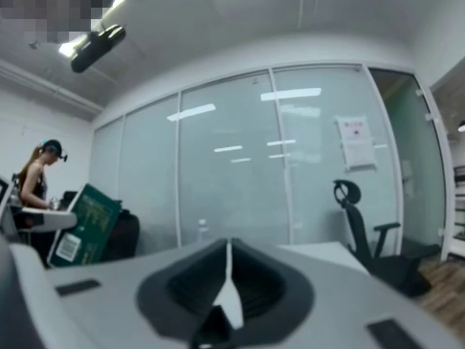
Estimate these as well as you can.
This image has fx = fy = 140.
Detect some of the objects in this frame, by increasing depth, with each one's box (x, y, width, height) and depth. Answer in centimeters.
black office chair: [101, 209, 40, 53], 69.0 cm
clear plastic bottle: [197, 219, 12, 23], 73.8 cm
white paper sign: [336, 117, 40, 52], 100.6 cm

